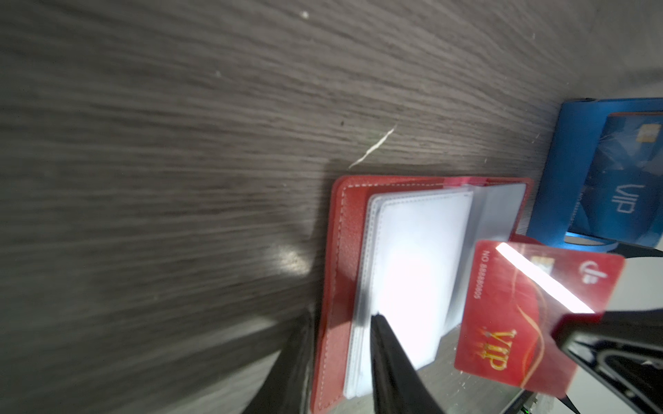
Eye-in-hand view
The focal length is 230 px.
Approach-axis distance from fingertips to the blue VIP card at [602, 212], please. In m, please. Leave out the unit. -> 0.089
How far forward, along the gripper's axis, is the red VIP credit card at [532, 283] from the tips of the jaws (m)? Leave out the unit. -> 0.018
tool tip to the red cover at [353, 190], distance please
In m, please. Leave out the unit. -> 0.055
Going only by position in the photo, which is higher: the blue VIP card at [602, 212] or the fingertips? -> the blue VIP card at [602, 212]
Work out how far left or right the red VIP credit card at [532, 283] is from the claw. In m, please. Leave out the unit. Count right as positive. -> 0.093
